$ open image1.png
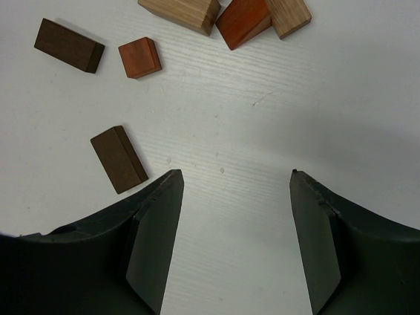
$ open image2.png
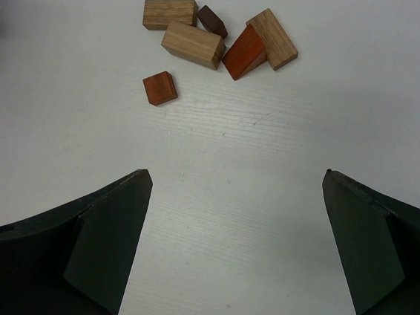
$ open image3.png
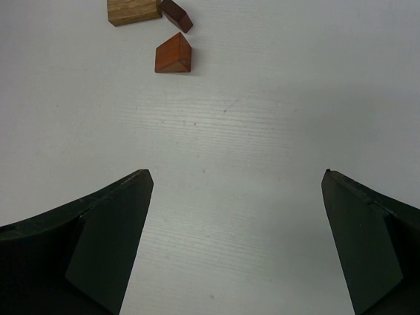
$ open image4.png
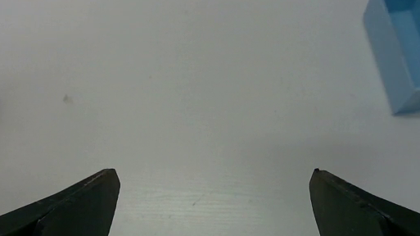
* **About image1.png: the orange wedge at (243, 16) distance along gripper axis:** 14.2cm
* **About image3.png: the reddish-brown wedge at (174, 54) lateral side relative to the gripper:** left
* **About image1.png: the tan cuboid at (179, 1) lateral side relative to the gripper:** left
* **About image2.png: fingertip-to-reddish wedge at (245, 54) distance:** 18.3cm
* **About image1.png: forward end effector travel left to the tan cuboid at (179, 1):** 15.1cm
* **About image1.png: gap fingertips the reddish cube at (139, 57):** 16.5cm
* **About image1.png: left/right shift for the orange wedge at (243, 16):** 0.6cm right
